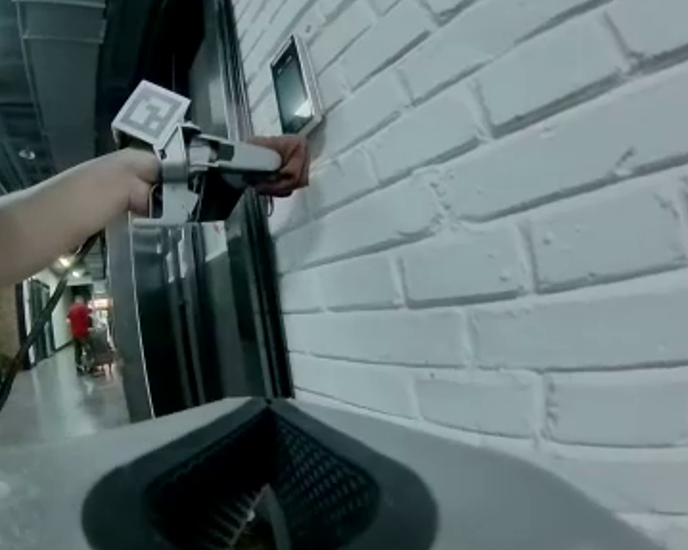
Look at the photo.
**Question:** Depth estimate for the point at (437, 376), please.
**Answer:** 29.0 cm

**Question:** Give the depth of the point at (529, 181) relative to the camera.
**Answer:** 21.4 cm

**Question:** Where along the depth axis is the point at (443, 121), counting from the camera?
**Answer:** 25.2 cm

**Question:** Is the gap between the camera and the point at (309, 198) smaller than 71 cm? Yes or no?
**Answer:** yes

